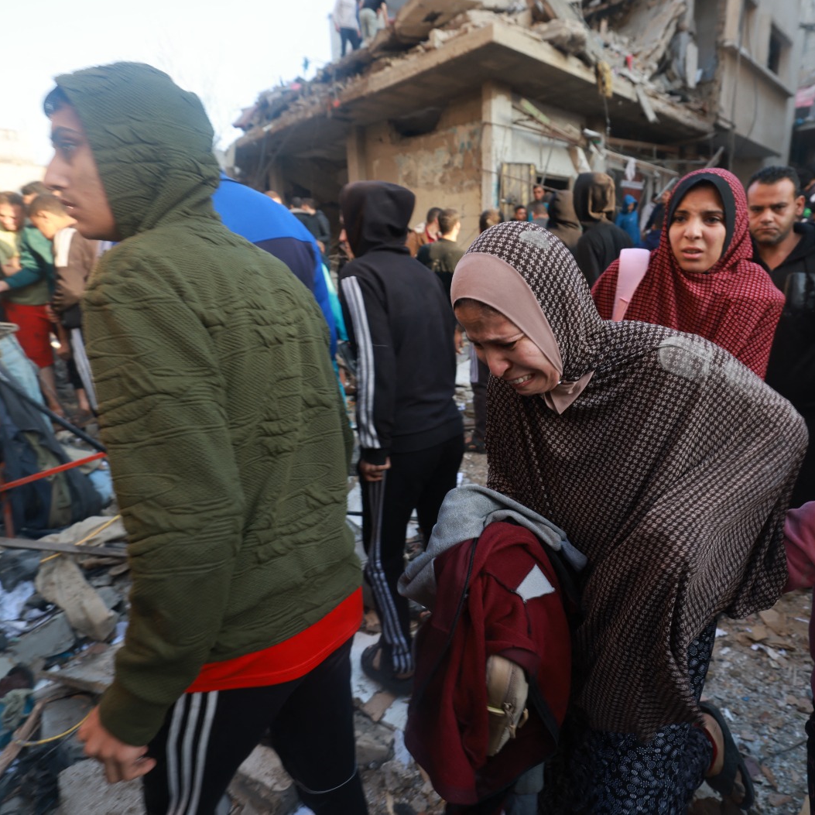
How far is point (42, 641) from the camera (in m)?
2.678
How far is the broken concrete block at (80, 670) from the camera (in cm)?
248.8
